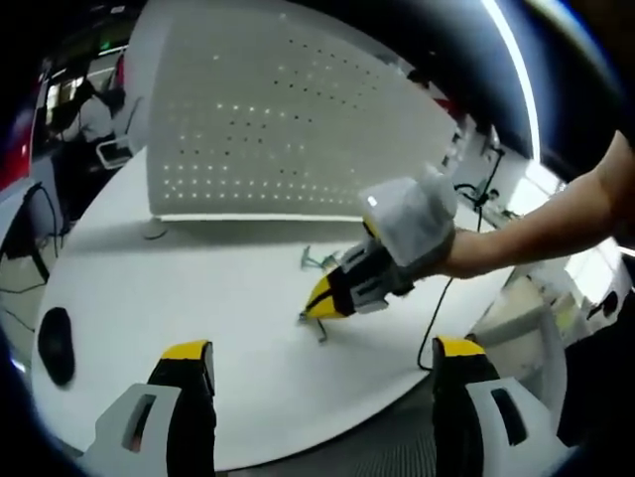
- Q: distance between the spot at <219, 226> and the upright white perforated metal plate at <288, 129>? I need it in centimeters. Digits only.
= 21
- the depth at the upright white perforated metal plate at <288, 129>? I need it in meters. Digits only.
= 0.32
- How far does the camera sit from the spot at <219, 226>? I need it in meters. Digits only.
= 0.35
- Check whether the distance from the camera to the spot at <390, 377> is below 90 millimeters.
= no
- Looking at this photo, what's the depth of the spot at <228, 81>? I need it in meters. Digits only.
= 0.22
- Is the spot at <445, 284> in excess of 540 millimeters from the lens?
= no
